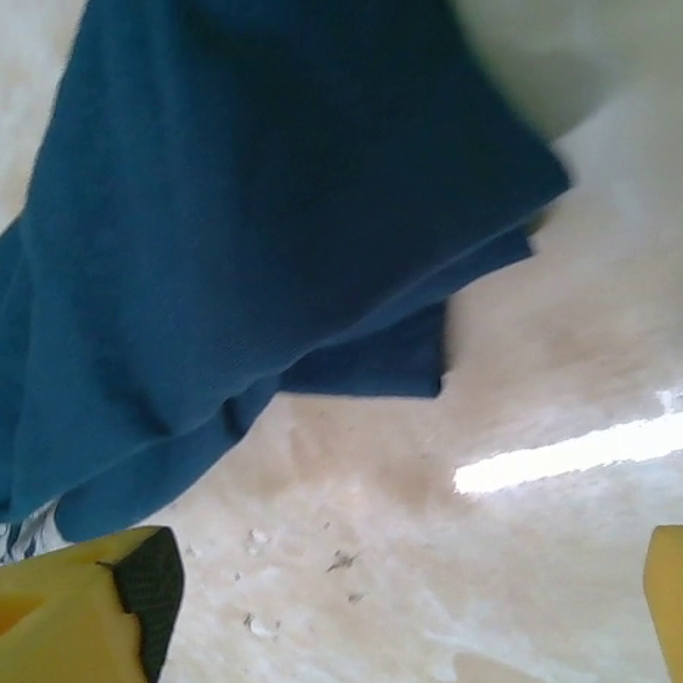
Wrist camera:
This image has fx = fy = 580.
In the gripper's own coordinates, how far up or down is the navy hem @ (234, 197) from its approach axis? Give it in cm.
4.7 cm up.
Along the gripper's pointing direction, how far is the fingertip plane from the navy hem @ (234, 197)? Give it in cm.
Approx. 4.6 cm.
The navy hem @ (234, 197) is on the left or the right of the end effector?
Left.
